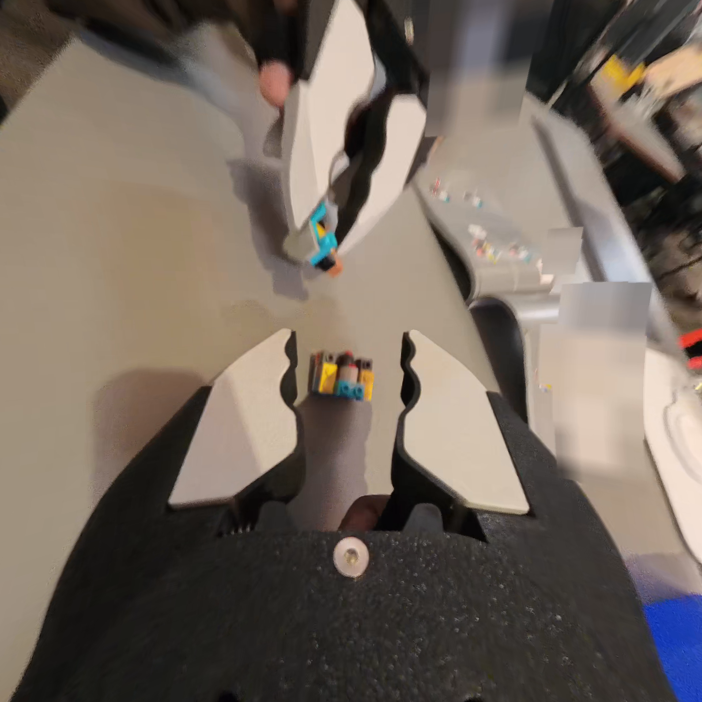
Q1. Is the distance from the camera to the larger lego assembly near column 342, row 380 greater than the distance to the open instruction booklet near column 494, row 227? (yes/no)
A1. no

Q2. Given 3.6 centimeters, is point column 94, row 559 nearer the camera than that? (yes/no)
A2. no

Q3. Which of these two is further from the camera: point column 609, row 103, point column 607, row 219? Tell me briefly.
A3. Farther: point column 609, row 103

Q4. distance camera point column 186, row 52
Tell me briefly.
A4. Close to 24 centimeters.

Q5. Do you think point column 332, row 431 or point column 195, row 91 is closer to the camera? Tell me briefly.
A5. Point column 332, row 431, by the look of it.

